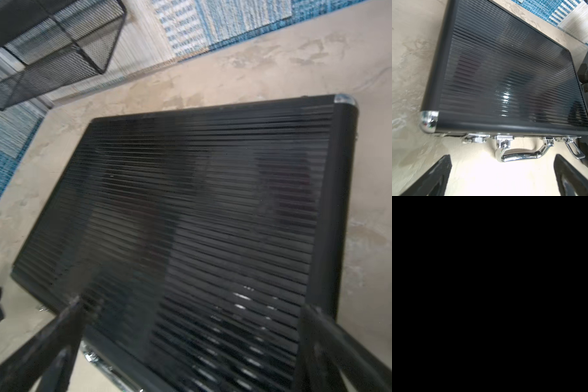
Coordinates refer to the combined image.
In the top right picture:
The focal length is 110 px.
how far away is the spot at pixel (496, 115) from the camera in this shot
about 13.6 cm
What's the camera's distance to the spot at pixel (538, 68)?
about 20.4 cm
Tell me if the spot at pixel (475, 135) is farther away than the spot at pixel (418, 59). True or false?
false
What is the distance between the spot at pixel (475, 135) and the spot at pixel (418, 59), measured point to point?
about 13.5 cm
